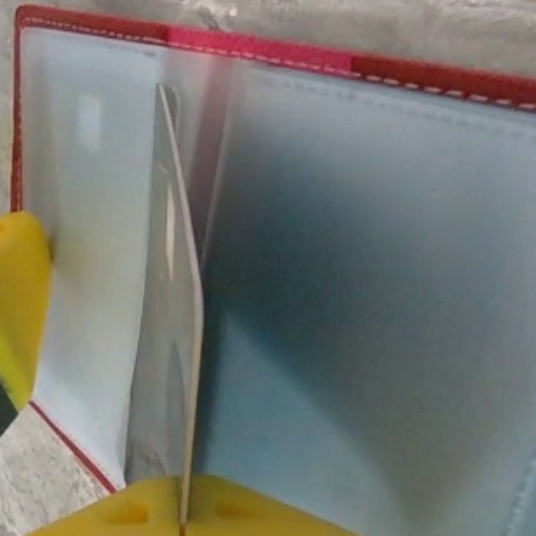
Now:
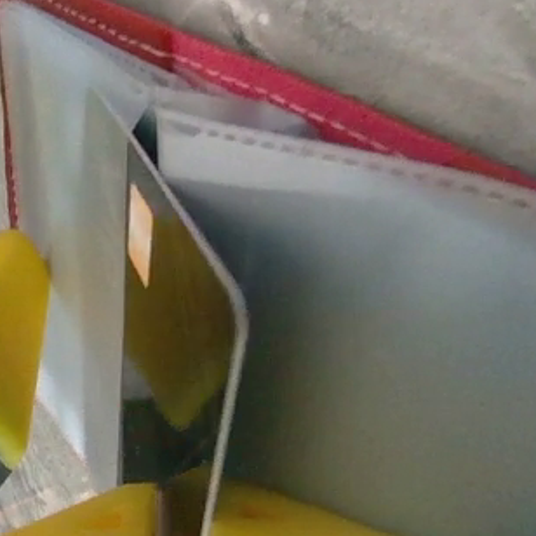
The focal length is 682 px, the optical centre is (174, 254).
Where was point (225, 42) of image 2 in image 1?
[207, 30]
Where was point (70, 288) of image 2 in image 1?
[67, 266]
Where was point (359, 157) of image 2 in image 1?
[300, 74]
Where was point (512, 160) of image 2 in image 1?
[396, 57]
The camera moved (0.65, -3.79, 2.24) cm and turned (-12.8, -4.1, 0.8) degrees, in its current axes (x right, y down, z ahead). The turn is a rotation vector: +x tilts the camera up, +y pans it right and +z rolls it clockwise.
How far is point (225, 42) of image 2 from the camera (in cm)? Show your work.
Same point in image 1: (207, 30)
Lens distortion: small
Corrected for the turn = (207, 30) rotated by (12.8, 4.1, -0.8) degrees = (258, -159)
Disparity in y = -159 − 42 = -201 px
Pixels from centre = -159 − 254 = -413 px
Depth = (focal length × move down − pixels from centre × move ahead) / disparity = (682 × (-3.79) − (-413) × 2.24) / (-201) = (-2584.78 − (-925.12)) / (-201) = -1659.66 / (-201) = 8.3 cm
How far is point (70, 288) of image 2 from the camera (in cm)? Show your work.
Same point in image 1: (67, 266)
Lens distortion: small
Corrected for the turn = (67, 266) rotated by (12.8, 4.1, -0.8) degrees = (114, 113)
Disparity in y = 113 − 288 = -175 px
Pixels from centre = 113 − 254 = -141 px
Depth = (focal length × move down − pixels from centre × move ahead) / disparity = (682 × (-3.79) − (-141) × 2.24) / (-175) = (-2584.78 − (-315.84)) / (-175) = -2268.94 / (-175) = 13.0 cm
